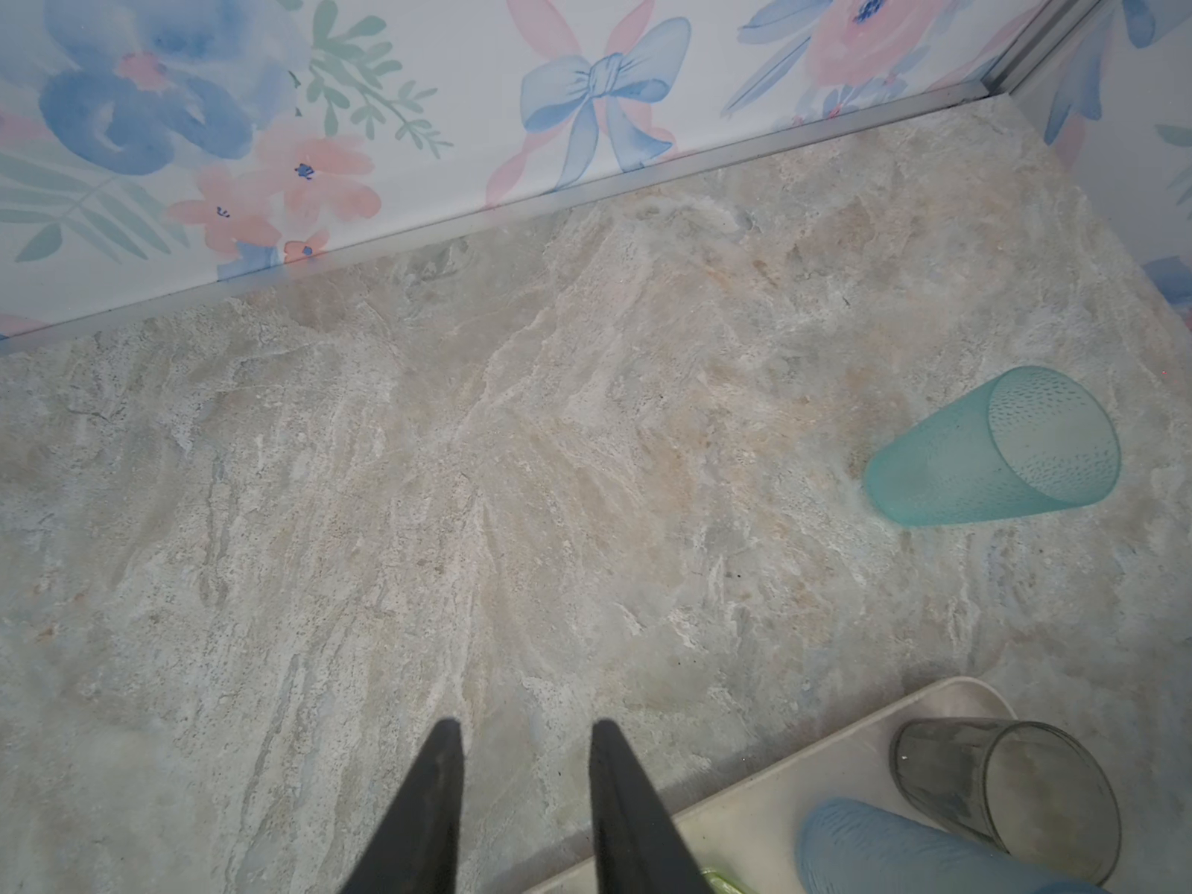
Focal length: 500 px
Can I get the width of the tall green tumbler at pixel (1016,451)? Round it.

Roughly 8cm.

